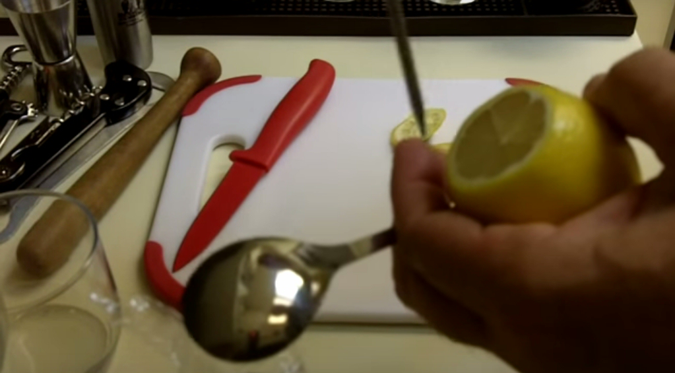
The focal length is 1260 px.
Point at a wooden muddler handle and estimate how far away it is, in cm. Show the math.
Position in the image: (112, 171)
Opposite edges: (27, 271), (213, 56)
Apparent span = sqrt((213 - 27)^2 + (271 - 56)^2) = 284 px
Physical span: about 16.9 cm
Depth = focal length * physical span / apparent span = 1260 * 16.9 / 284 = 75.0 cm
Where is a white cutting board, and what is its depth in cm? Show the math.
Position in the image: (305, 179)
Opposite edges: (151, 231), (507, 85)
Apparent span = sqrt((507 - 151)^2 + (231 - 85)^2) = 385 px
Physical span: about 23.4 cm
Depth = focal length * physical span / apparent span = 1260 * 23.4 / 385 = 76.6 cm
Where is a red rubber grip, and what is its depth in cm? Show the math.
Position in the image: (290, 116)
Opposite edges: (251, 164), (330, 65)
Apparent span = sqrt((330 - 251)^2 + (164 - 65)^2) = 127 px
Physical span: about 8.0 cm
Depth = focal length * physical span / apparent span = 1260 * 8.0 / 127 = 79.4 cm
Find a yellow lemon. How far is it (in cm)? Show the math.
Position in the image: (536, 158)
Opposite edges: (447, 164), (633, 151)
Apparent span = sqrt((633 - 447)^2 + (164 - 151)^2) = 186 px
Physical span: about 8.3 cm
Depth = focal length * physical span / apparent span = 1260 * 8.3 / 186 = 56.2 cm
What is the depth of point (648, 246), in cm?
50.3
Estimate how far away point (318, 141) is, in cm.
78.8
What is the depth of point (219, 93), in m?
0.824
